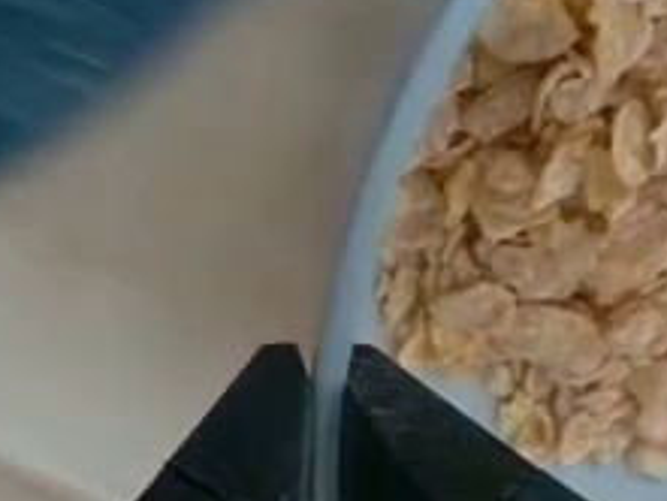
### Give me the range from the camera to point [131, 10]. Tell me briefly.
It's about 17.9 centimetres away.

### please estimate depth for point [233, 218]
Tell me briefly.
19.5 centimetres, roughly.

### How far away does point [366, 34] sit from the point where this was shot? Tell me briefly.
It's 18.8 centimetres away.

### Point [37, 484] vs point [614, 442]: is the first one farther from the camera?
yes

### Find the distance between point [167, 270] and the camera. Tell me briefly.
19.6 centimetres from the camera.

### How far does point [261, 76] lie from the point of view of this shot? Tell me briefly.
I'd estimate 18.8 centimetres.

